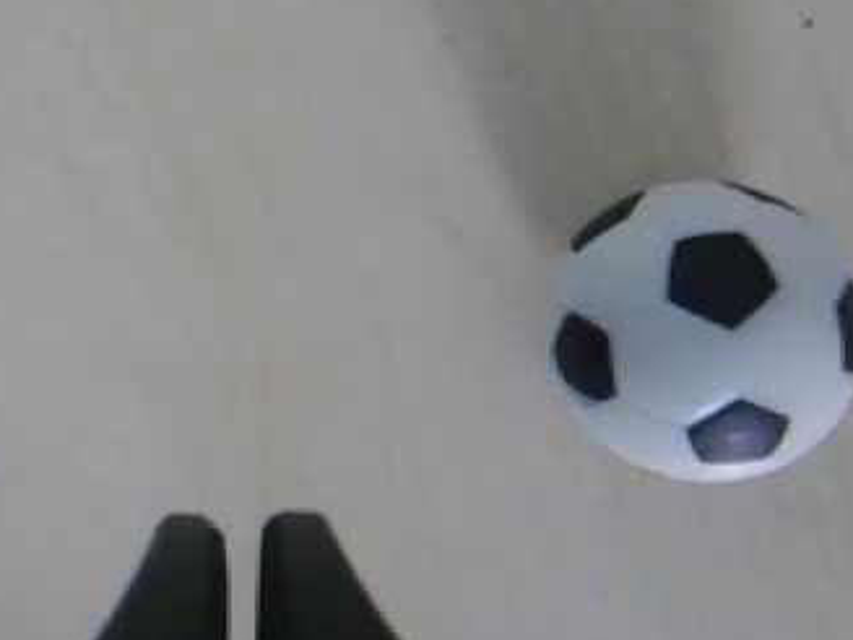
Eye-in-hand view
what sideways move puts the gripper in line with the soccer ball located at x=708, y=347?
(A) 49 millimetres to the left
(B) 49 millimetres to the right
B
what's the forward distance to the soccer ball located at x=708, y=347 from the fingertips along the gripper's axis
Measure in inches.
0.8 inches.
